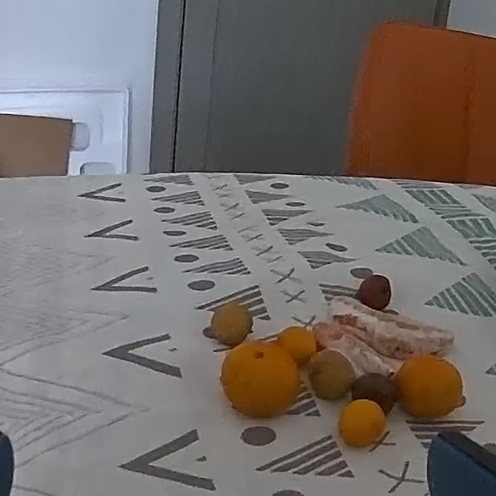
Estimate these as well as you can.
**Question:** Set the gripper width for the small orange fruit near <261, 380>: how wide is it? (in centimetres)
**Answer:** My estimate is 4.2 cm.

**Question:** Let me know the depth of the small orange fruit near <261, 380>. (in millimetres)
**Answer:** Roughly 327 mm.

